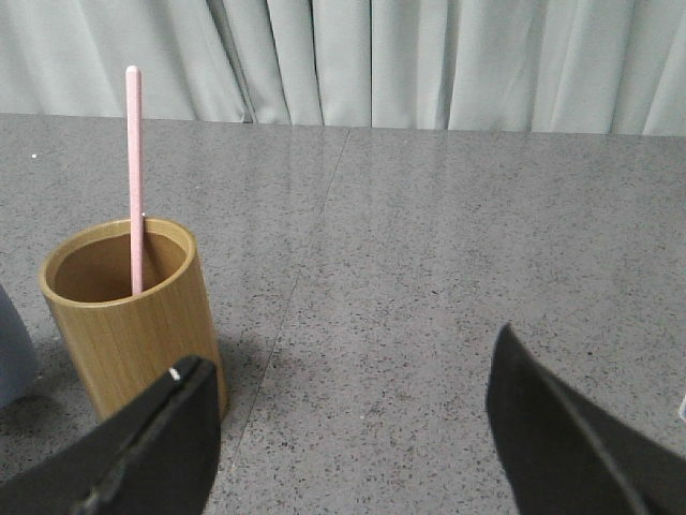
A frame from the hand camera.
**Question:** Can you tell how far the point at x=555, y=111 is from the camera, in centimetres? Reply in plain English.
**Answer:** The camera is separated from the point at x=555, y=111 by 70.7 centimetres.

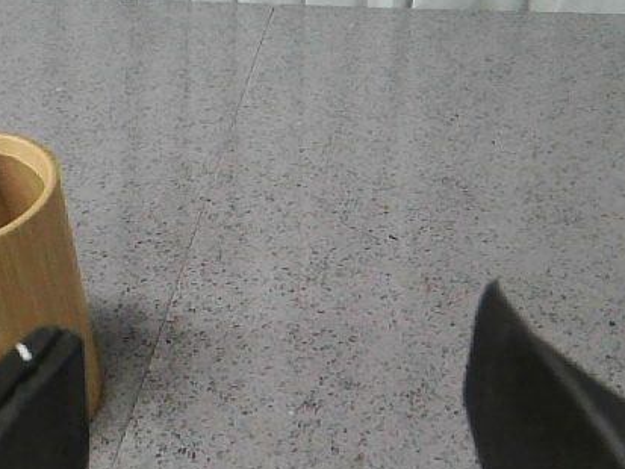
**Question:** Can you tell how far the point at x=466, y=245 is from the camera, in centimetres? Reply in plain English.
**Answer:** The camera is separated from the point at x=466, y=245 by 46.3 centimetres.

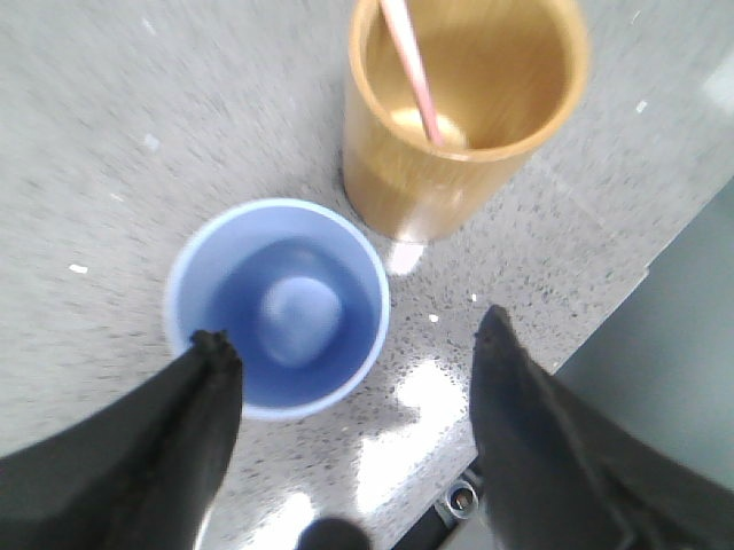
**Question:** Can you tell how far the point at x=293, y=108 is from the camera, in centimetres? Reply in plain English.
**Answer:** The camera is separated from the point at x=293, y=108 by 32.6 centimetres.

